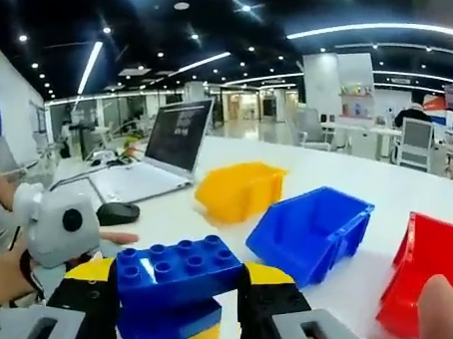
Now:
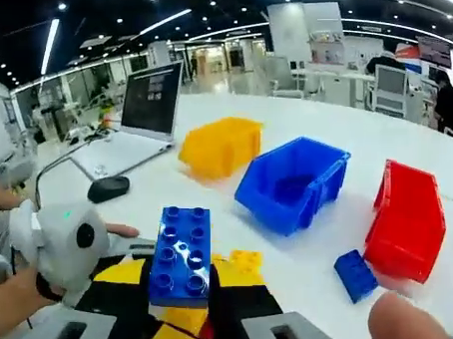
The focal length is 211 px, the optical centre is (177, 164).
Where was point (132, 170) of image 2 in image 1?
[145, 201]
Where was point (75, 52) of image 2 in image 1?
[113, 78]
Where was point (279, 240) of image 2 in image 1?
hidden
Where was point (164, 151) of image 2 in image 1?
[182, 187]
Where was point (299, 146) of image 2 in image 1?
[322, 195]
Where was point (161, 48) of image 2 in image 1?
[197, 88]
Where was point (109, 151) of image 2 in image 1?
[127, 178]
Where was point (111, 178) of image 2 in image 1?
[121, 204]
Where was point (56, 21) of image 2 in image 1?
[99, 44]
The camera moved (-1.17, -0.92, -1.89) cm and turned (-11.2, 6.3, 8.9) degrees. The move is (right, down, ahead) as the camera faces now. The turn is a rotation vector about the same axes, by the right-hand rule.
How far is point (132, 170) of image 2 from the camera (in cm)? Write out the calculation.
Match in image 1: (145, 201)
Lens distortion: small
Corrected for the turn = (145, 201) rotated by (11.2, -6.3, -8.9) degrees = (125, 166)
Shift in x = 125 - 132 = -7 px, too small to triangulate
Depth ≈ 52.7 cm
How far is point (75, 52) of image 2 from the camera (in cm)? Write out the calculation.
Match in image 1: (113, 78)
Lens distortion: too large to triangulate
Depth ≈ 470.5 cm
